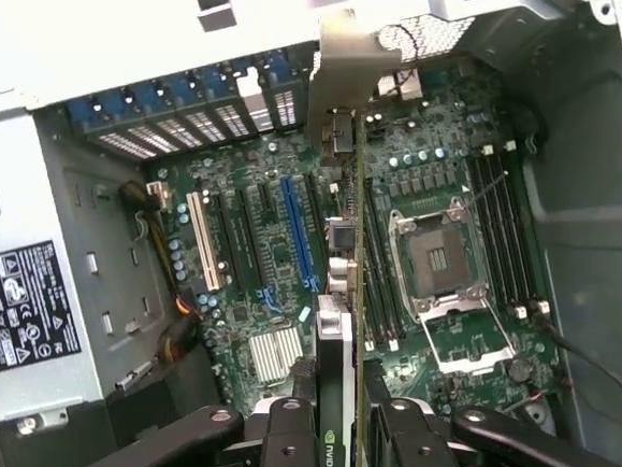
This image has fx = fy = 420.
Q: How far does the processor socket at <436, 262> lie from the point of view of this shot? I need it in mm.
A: 377 millimeters
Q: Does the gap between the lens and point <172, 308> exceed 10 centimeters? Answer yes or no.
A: yes
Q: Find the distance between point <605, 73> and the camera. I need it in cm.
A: 24.9 centimeters
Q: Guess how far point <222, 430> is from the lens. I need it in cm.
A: 9.2 centimeters
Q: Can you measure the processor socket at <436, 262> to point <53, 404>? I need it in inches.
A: 11.9 inches
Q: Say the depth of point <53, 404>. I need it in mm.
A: 232 millimeters
